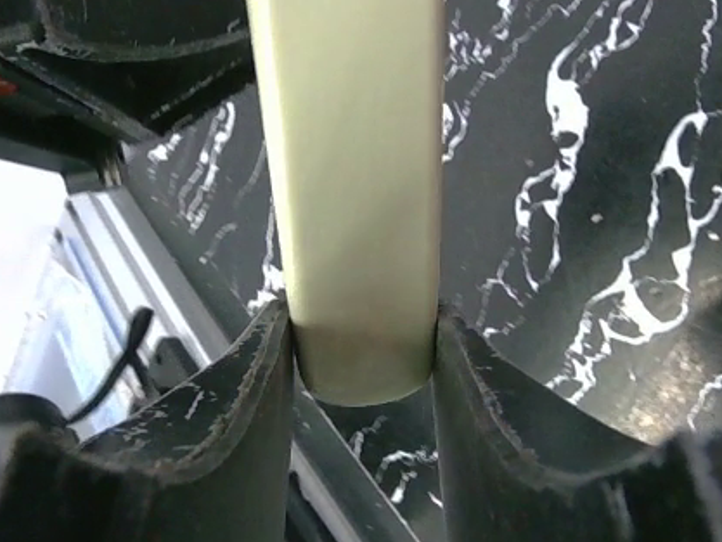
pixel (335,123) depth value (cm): 10.0
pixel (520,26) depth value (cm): 26.1
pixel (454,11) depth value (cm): 28.6
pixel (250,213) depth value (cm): 38.0
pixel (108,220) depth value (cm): 50.8
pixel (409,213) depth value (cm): 11.0
